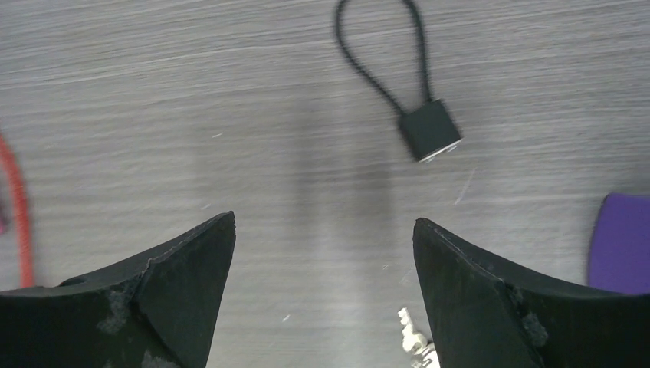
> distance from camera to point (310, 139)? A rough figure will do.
Point (310, 139) sits about 10 inches away.
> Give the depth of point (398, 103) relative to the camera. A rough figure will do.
Approximately 10 inches.
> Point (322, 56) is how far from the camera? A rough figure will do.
I'd estimate 10 inches.
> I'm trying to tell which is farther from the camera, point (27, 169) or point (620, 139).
Point (27, 169) is further away.
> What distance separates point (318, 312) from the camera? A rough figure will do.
It's 10 inches away.
